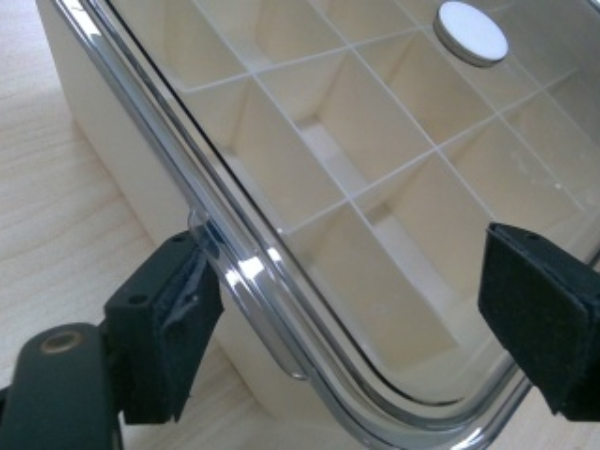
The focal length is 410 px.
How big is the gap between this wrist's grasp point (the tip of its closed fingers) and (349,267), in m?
0.050

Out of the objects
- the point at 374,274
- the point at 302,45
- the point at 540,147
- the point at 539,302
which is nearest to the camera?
the point at 539,302

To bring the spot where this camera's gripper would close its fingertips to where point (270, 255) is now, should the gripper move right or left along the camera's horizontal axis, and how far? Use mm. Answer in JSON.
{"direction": "left", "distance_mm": 19}

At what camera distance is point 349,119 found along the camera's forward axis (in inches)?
8.19

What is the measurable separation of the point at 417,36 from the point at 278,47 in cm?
7.6

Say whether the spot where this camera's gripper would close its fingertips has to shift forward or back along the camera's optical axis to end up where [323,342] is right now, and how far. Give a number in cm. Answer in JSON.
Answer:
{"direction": "back", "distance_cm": 2.7}

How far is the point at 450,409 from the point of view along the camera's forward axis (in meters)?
0.080

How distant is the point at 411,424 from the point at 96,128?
0.146 meters

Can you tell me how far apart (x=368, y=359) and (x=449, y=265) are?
13.5cm

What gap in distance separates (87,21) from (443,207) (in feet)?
0.498

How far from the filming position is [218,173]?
86 millimetres

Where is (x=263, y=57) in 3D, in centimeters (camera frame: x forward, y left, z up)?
(22.6, 2.0, 9.4)

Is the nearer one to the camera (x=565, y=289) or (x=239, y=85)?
(x=565, y=289)

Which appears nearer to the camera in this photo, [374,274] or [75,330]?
[75,330]

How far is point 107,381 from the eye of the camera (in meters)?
0.056

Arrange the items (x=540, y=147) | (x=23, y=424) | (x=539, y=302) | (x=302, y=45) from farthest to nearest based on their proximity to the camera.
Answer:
(x=540, y=147) → (x=302, y=45) → (x=539, y=302) → (x=23, y=424)

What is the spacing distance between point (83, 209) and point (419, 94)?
7.21 inches

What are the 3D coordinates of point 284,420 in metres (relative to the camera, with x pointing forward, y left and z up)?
(0.144, 0.006, -0.070)

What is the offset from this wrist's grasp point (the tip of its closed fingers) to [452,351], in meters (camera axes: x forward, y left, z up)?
(0.007, -0.032, -0.031)

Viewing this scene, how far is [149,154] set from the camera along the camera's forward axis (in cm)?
10.5

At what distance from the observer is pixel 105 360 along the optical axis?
0.199ft

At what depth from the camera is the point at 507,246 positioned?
8.5 centimetres

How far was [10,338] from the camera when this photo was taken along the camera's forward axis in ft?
0.447

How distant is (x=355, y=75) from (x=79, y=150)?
0.422 ft

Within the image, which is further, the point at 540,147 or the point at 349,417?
the point at 540,147

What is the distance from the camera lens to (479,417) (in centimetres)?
8.0

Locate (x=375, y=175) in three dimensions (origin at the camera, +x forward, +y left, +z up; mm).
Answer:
(209, -39, 26)
